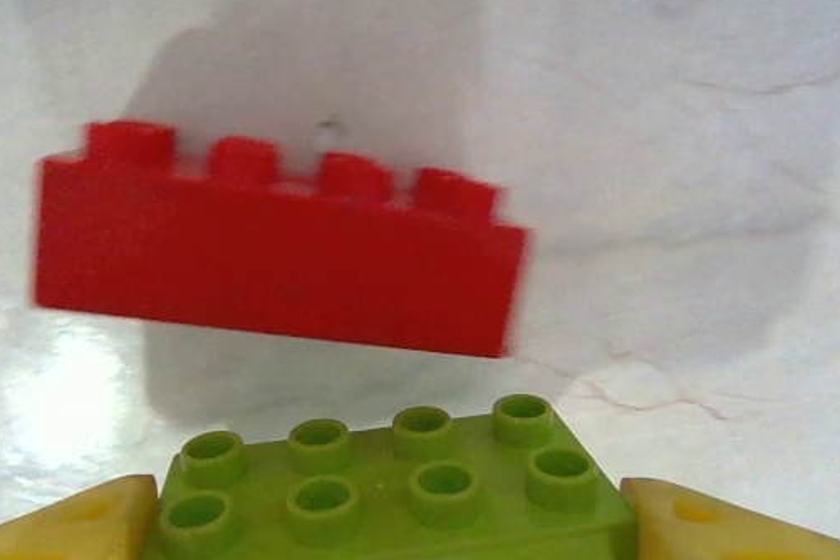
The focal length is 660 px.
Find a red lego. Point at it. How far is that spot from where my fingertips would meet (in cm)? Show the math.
Where the fingertips would meet: at (390, 521), depth ≈ 9.3 cm
Red lego: at (153, 232), depth ≈ 8.2 cm
Ahead = object depth - fingertip depth = 8.2 - 9.3 = -1.1 cm
Right of the fingertips ≈ -3.0 cm
Down from the fingertips ≈ -4.0 cm
Distance = sqrt(ahead^2 + right^2 + down^2) = sqrt((-1.1)^2 + (-3.0)^2 + (-4.0)^2) = 5.1 cm
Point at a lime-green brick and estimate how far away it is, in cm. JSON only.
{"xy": [433, 539], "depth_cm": 8.0}
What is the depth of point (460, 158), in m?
0.117
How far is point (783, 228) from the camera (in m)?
0.131
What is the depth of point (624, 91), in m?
0.119
